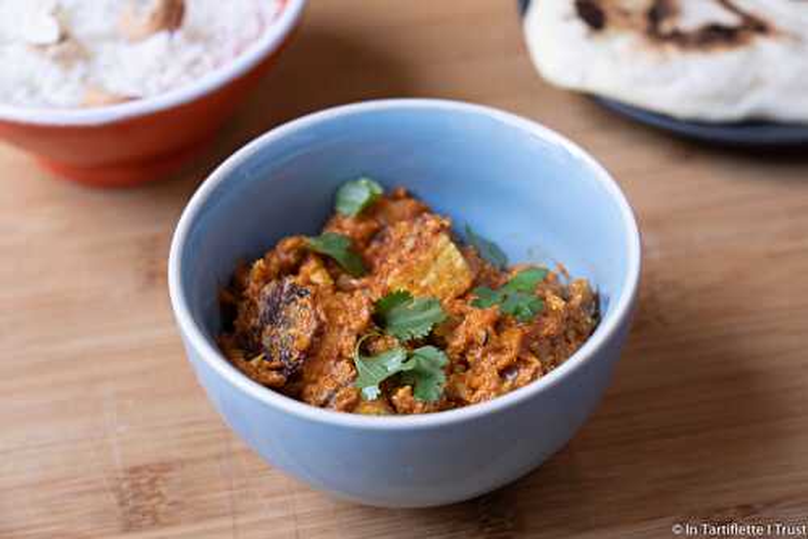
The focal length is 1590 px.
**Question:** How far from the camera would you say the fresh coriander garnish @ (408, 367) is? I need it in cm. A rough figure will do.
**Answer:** Around 45 cm.

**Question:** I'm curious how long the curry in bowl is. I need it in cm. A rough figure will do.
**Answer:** Around 11 cm.

